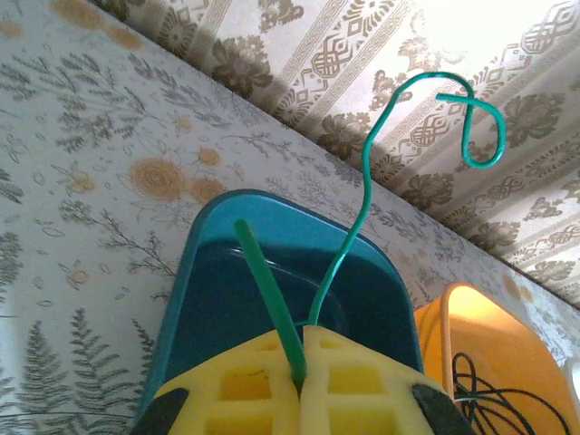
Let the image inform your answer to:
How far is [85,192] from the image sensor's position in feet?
0.759

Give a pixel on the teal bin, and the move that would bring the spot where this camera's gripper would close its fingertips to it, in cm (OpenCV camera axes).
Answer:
(212, 299), offset (-5.6, 2.0, 14.3)

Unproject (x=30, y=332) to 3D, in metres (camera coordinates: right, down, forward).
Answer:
(-0.134, 0.058, 0.178)

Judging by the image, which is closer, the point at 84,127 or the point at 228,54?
the point at 84,127

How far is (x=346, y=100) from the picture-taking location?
38.8 centimetres

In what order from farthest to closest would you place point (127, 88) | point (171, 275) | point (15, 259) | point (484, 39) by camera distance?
point (484, 39)
point (127, 88)
point (171, 275)
point (15, 259)

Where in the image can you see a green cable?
(362, 207)

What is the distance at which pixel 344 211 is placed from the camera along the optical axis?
0.378m

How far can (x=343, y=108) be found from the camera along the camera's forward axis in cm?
39.5

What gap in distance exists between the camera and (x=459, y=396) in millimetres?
306

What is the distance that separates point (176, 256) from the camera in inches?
9.62

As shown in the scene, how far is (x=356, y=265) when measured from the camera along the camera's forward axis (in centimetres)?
27.0

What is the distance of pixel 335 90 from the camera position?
380 mm

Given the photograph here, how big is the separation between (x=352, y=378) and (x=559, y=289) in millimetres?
691

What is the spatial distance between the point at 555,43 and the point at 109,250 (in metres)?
0.413

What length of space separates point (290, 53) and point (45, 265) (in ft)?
0.940

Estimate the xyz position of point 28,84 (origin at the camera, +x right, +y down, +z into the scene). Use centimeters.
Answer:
(-18.8, -9.5, 24.8)

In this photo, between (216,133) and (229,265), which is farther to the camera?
(216,133)

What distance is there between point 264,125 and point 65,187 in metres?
0.207
